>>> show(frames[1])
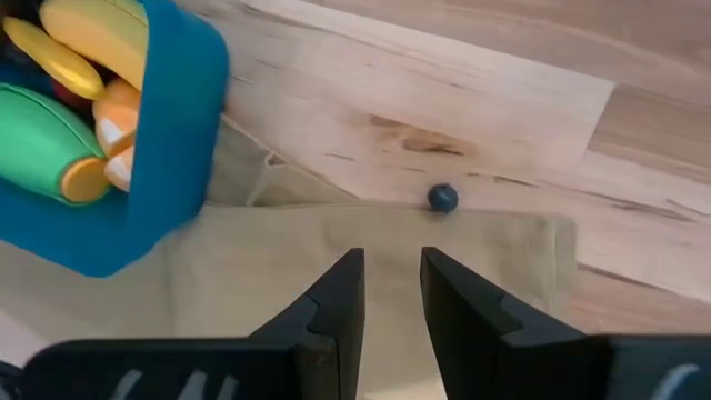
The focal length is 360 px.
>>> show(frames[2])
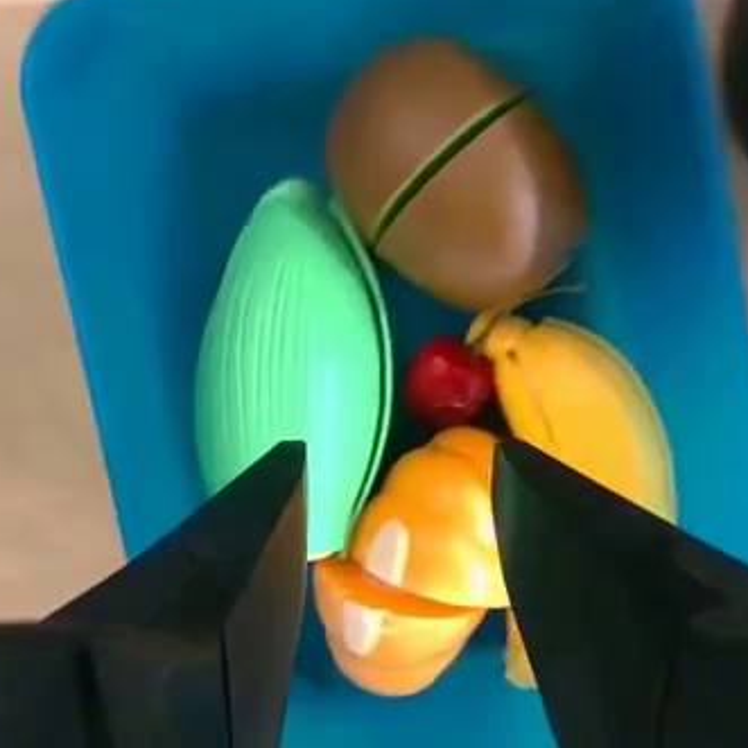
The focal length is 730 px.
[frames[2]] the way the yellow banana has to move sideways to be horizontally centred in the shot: left.
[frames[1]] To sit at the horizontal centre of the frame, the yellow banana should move right.
